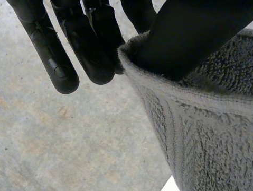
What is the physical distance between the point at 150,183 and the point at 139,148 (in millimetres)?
118

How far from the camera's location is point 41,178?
2.132 ft

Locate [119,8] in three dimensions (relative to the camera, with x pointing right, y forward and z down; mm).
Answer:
(-25, 731, -311)

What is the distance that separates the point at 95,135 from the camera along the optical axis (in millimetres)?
682

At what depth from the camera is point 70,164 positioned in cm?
66.5

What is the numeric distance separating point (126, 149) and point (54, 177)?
24.2 cm

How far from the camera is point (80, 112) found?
26.86 inches

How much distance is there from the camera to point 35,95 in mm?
668

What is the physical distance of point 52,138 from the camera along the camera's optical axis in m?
0.664

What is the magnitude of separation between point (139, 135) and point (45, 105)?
0.324 meters

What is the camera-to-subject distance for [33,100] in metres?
0.666

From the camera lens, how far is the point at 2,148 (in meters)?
0.641

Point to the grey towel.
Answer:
[230, 143]

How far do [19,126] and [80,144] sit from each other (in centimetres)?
19.8

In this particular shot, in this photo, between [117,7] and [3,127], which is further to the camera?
[117,7]

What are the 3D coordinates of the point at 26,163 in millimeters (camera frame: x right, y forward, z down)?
(-311, 648, 210)
